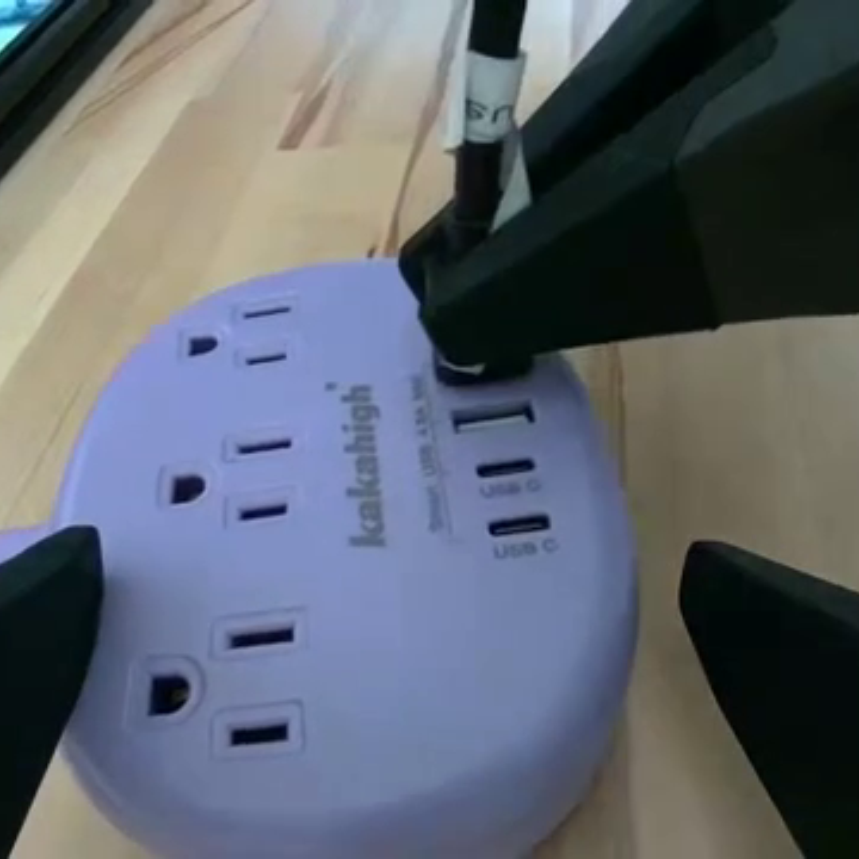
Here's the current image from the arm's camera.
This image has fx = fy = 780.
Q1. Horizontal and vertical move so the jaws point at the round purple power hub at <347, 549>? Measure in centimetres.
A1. Just 0.7 cm to the left and 0.1 cm up.

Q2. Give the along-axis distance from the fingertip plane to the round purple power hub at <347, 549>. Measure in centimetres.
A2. The round purple power hub at <347, 549> is 0.6 cm ahead.

